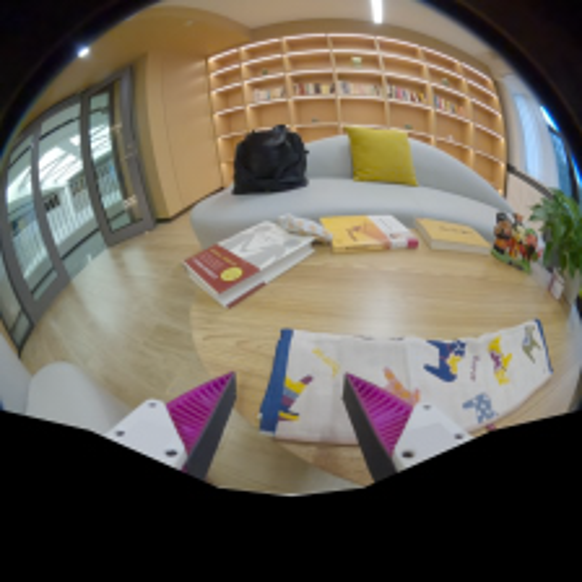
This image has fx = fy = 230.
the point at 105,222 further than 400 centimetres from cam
No
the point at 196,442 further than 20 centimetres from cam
No
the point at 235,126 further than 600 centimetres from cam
No
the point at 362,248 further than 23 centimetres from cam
Yes
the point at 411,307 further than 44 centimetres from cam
No
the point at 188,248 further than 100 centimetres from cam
Yes
